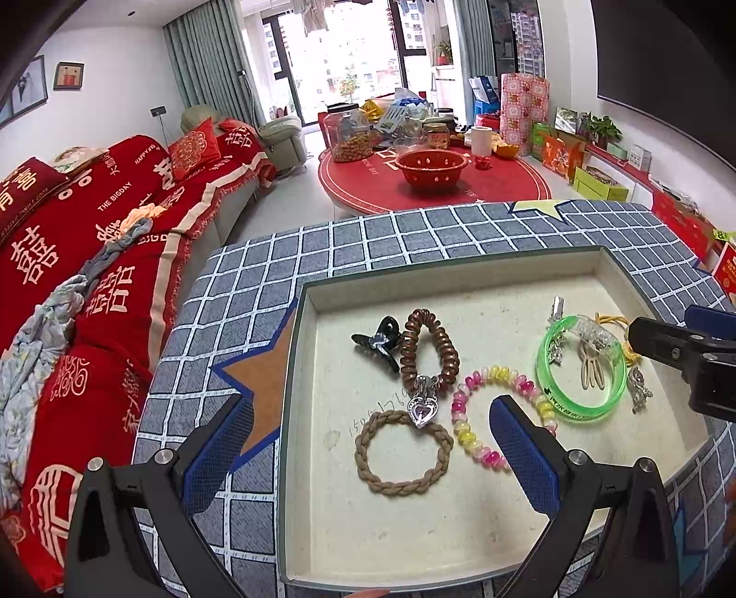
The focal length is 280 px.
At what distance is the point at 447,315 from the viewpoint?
0.719 ft

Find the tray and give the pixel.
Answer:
[303,322]

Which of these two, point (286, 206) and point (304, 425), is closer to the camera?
point (304, 425)

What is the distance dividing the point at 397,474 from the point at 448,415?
0.049 m

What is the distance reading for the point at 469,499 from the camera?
0.420 feet

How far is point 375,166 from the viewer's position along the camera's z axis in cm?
82.5

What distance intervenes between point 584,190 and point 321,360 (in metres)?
2.030

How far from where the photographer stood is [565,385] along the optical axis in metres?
0.160

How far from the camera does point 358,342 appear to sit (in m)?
0.207

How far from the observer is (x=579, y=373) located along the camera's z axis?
0.533 ft

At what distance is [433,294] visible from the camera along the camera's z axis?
23.3cm

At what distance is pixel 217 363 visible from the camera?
228 millimetres

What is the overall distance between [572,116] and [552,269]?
8.441 feet

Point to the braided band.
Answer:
(400, 453)

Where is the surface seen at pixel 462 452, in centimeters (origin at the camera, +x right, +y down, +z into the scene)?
(5.4, 8.1, 14.8)

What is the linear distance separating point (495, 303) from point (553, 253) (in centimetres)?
7.5

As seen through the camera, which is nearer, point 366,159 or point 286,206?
point 366,159

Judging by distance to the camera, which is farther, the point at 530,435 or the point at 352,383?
the point at 352,383

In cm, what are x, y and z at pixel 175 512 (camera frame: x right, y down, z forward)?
(-4.5, 4.5, 4.1)
